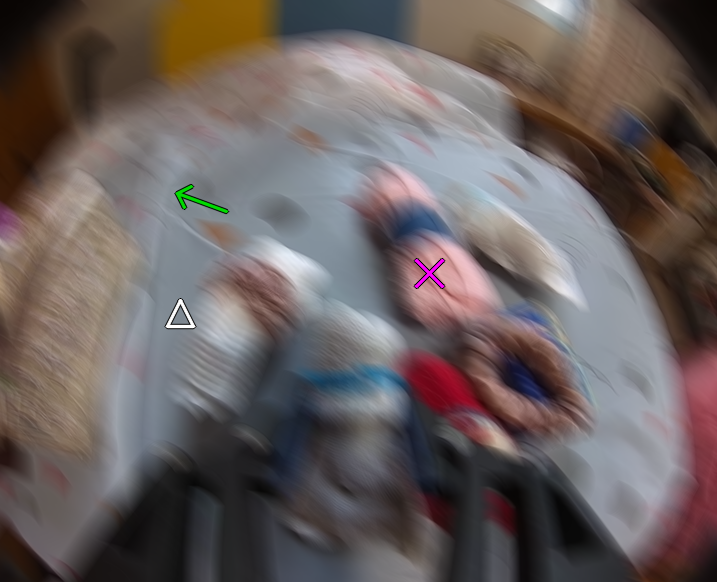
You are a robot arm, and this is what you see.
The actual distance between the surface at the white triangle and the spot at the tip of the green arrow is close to 0.135 m.
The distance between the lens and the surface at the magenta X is 0.150 m.
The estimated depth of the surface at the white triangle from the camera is 0.165 m.
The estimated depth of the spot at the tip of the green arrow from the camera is 0.210 m.
